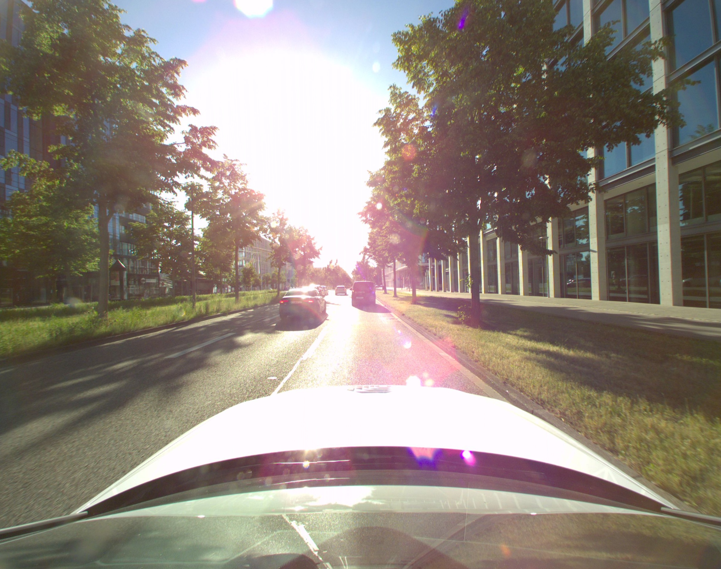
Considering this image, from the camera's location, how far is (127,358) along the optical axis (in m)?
5.72

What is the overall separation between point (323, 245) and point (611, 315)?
33.1 metres

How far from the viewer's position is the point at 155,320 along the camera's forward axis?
32.7ft

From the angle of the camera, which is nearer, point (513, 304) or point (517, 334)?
point (517, 334)

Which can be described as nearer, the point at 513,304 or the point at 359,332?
the point at 359,332

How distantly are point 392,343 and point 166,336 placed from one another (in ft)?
22.8

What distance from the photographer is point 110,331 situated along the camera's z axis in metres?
7.99

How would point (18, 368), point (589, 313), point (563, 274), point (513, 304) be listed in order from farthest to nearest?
point (563, 274) → point (513, 304) → point (589, 313) → point (18, 368)

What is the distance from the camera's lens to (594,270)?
1672cm

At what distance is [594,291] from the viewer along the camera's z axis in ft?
54.9

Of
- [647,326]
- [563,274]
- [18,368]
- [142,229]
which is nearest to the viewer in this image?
[18,368]

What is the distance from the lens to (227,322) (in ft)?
36.3

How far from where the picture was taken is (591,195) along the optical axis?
6.65m

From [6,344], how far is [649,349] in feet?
42.8

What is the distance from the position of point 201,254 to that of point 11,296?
24.4 m

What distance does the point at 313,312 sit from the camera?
37.6ft

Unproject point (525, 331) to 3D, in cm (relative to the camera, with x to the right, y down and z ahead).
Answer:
(442, 133, 746)

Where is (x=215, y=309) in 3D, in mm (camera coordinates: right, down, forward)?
(-8092, 1418, 14555)

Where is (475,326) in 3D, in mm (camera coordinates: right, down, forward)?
(3589, 1382, 8778)

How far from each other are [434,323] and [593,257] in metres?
14.8

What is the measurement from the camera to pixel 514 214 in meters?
9.67

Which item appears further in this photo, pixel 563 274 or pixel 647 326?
pixel 563 274

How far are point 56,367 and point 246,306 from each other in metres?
12.6
